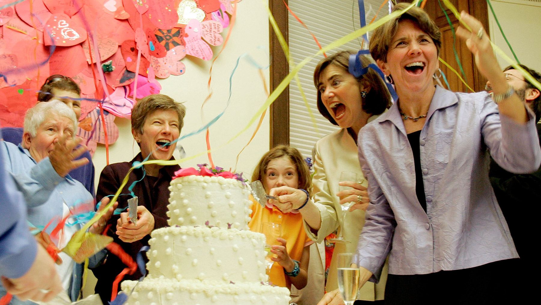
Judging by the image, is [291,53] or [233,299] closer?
[233,299]

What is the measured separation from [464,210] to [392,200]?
21cm

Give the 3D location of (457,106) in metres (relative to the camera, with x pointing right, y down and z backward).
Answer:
(0.58, -0.14, -1.36)

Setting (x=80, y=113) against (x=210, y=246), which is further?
(x=80, y=113)

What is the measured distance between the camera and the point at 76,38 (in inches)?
91.1

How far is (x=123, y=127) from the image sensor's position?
8.02 ft

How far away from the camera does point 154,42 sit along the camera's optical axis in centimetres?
260

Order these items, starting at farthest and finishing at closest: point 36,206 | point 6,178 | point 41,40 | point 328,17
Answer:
1. point 328,17
2. point 41,40
3. point 36,206
4. point 6,178

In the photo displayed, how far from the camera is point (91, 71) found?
7.70 feet

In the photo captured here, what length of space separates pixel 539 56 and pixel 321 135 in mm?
1867

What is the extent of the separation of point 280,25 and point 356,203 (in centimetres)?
197

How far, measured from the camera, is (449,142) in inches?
52.1

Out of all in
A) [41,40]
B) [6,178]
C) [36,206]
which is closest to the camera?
[6,178]

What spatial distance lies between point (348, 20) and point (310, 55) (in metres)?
0.66

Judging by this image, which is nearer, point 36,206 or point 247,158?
point 36,206

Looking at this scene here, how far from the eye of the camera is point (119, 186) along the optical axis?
1.94 metres

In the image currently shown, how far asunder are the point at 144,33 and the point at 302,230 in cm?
146

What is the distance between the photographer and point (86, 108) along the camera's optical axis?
2295 mm

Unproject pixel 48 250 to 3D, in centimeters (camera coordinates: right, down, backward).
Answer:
(-66, 29, -130)

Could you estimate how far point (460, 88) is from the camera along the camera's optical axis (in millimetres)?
3459

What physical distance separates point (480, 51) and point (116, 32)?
6.52 feet

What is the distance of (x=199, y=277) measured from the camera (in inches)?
50.6

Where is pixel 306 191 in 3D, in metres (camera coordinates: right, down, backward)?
(0.13, 0.15, -1.66)
